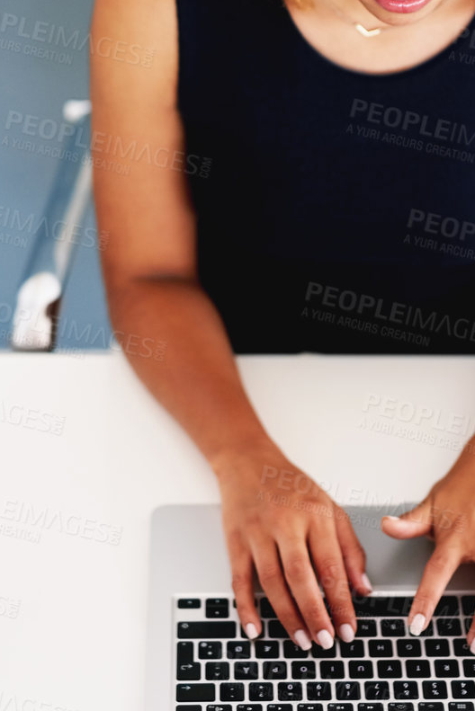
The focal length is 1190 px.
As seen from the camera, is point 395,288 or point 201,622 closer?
point 201,622

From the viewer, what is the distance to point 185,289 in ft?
4.19

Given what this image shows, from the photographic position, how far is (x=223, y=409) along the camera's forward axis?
1.11 meters

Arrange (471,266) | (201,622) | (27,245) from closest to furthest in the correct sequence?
(201,622) → (471,266) → (27,245)

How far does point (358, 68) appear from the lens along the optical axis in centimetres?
124

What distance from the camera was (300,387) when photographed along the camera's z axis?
3.85 ft

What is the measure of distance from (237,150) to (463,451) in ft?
1.40

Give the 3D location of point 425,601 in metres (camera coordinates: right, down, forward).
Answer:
(0.15, 0.19, 0.97)

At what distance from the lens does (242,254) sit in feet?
4.63

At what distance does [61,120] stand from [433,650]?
1.64 m

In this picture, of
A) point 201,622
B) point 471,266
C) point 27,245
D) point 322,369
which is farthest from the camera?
point 27,245

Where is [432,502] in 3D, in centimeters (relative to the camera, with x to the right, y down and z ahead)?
(17, 13, 105)

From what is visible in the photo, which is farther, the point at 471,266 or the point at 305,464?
the point at 471,266

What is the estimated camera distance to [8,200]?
237 cm

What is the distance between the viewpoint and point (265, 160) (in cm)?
131

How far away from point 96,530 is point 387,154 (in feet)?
1.73

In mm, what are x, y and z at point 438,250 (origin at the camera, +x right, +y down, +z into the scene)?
(235, -123, 1383)

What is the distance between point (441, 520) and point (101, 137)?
546mm

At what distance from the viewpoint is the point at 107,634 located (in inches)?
39.3

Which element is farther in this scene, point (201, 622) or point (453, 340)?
point (453, 340)

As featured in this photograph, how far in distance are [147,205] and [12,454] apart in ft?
1.05

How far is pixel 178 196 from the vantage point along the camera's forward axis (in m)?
1.29

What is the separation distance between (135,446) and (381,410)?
0.78 ft
